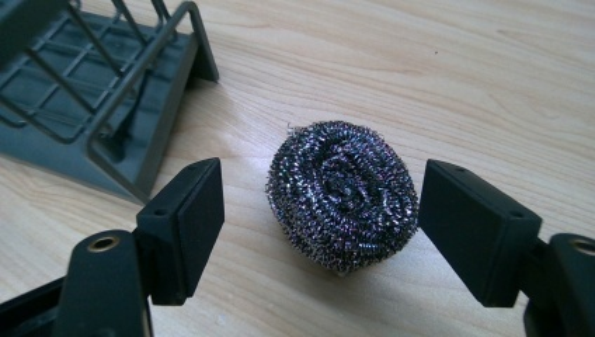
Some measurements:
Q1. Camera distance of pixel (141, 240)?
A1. Around 69 millimeters.

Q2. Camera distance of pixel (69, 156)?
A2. Around 158 millimeters.

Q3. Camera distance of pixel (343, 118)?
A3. Around 188 millimeters.

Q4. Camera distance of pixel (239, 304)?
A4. Around 143 millimeters.

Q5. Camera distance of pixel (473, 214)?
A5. Around 77 millimeters.

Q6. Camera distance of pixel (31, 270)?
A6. Around 152 millimeters.

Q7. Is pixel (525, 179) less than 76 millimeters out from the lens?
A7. No.

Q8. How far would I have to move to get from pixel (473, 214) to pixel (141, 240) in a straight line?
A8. Around 81 millimeters.

